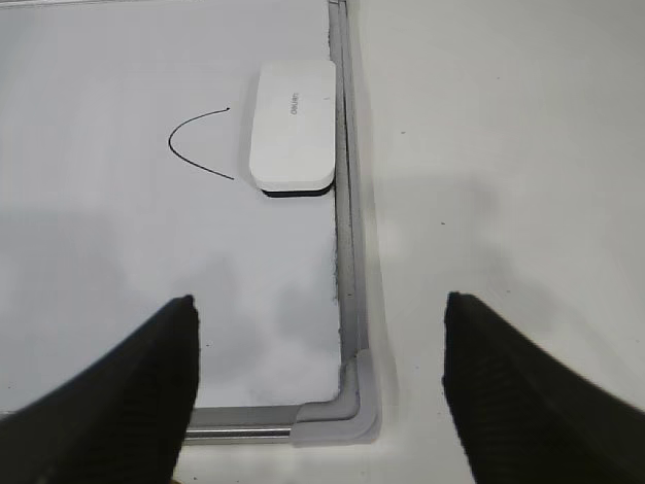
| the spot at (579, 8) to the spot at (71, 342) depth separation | 0.176 metres |
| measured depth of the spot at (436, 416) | 0.295 metres |
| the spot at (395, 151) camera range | 0.403 metres |
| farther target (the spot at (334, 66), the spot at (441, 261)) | the spot at (334, 66) |
